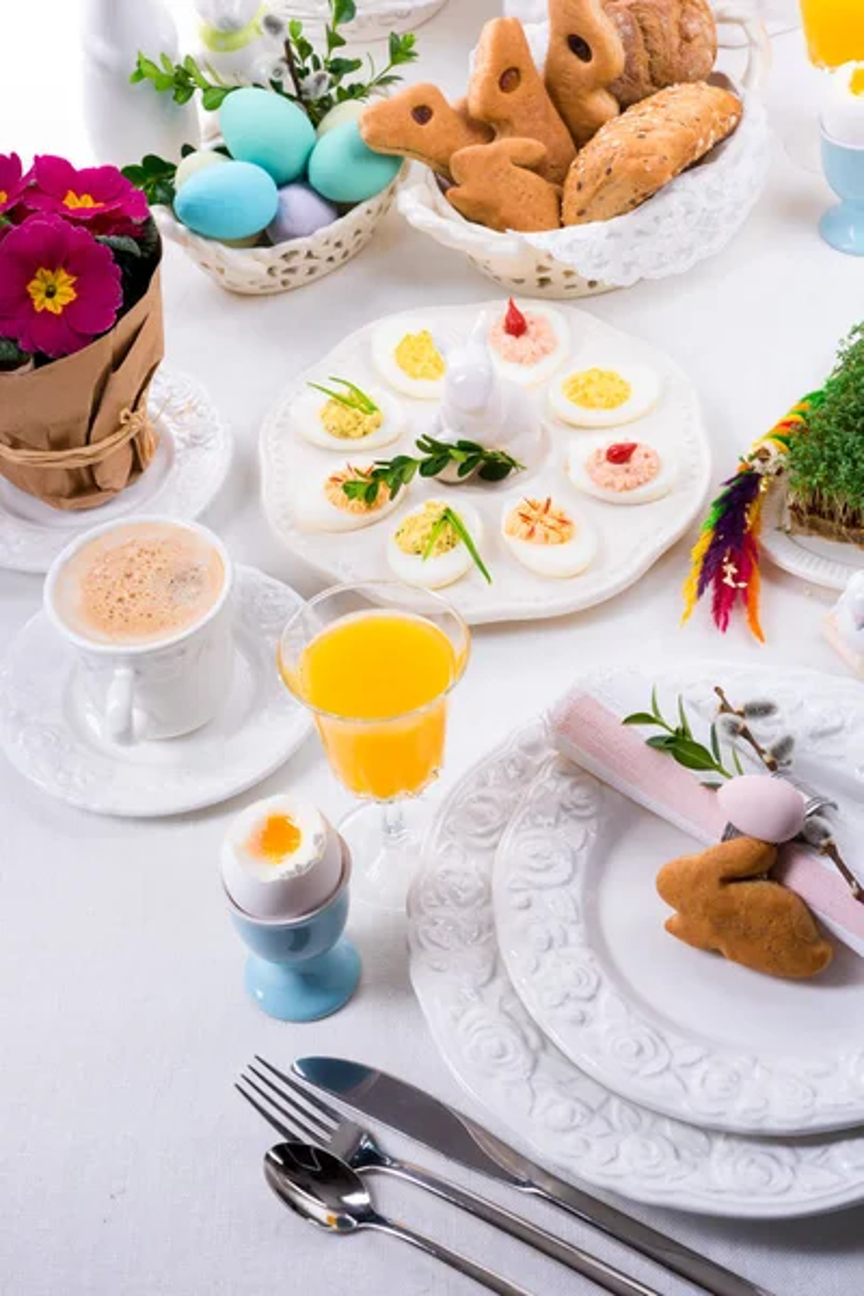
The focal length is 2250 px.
Let's figure out how wide the basket of colored eggs at (279, 195) is.
14.1 centimeters
How wide is the white coffee cup at (156, 664), for grasping purposes?
7.3 centimeters
What size is the glass of orange juice at (379, 711) along its longest edge?
14.7 centimeters
Quick check: width of the white ceramic plate with eggs at (547, 471)?
23.4 centimeters
How far away from the viewer does the white ceramic plate with eggs at (547, 471) sit?
119.0 centimeters
I want to know how far the white ceramic plate with eggs at (547, 471) is from the glass of orange juice at (379, 711).
23.7 centimeters
